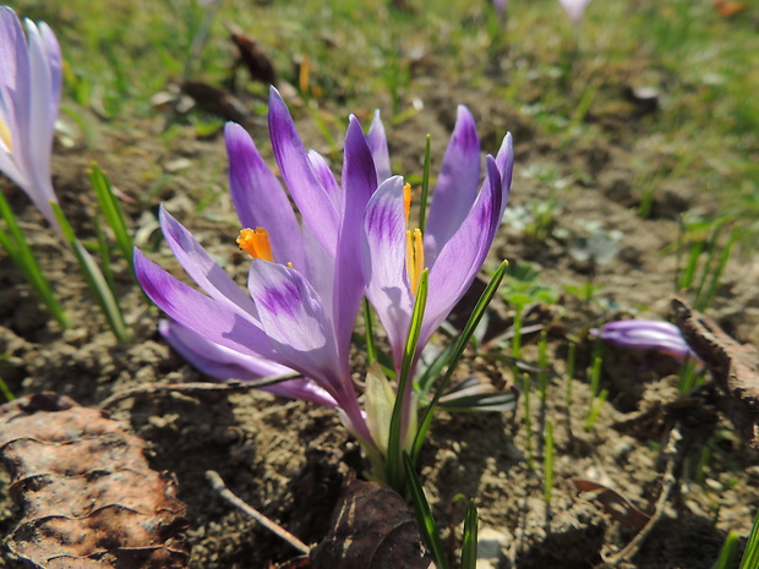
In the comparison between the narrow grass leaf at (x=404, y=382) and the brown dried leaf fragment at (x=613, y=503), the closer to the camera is the narrow grass leaf.
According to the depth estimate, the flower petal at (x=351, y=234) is 0.133 m from the camera.
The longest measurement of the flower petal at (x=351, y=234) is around 0.039 m.
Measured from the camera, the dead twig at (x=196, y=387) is 0.167 m away.
